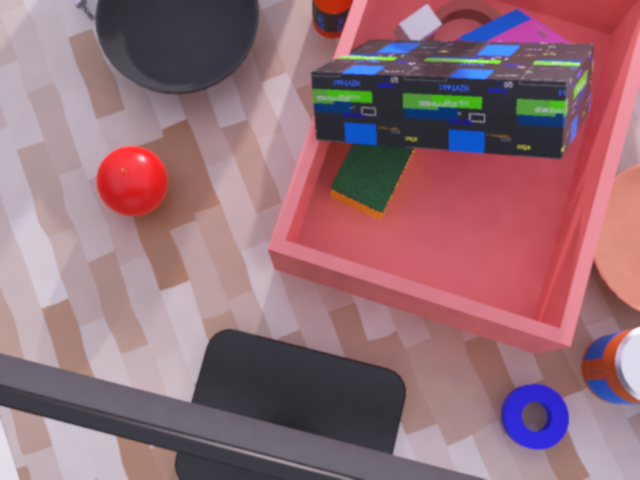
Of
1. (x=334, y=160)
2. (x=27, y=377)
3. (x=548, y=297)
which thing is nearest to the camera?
(x=27, y=377)

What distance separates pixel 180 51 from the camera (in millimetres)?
932

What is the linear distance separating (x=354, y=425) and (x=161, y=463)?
20.8 cm

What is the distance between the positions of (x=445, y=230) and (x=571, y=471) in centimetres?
28.8

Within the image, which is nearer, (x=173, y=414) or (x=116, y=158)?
(x=173, y=414)

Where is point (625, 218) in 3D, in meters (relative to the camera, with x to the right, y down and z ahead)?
(0.341, -0.024, 0.894)

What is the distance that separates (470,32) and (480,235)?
0.23 metres

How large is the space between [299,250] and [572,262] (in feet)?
0.88

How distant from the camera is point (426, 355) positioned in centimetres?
86.8

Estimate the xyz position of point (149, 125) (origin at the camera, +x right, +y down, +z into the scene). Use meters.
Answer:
(-0.196, -0.131, 0.919)

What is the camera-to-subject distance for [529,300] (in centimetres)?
87.7

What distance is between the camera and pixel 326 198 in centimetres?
89.9

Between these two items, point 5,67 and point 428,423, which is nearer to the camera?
point 428,423

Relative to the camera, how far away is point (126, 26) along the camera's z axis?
36.28 inches

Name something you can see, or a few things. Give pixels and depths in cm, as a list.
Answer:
- bowl [176, 40]: 93.5 cm
- box [456, 96]: 70.0 cm

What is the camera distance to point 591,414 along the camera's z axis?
85.6cm

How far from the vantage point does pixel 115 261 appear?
2.911 feet

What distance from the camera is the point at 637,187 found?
2.916ft
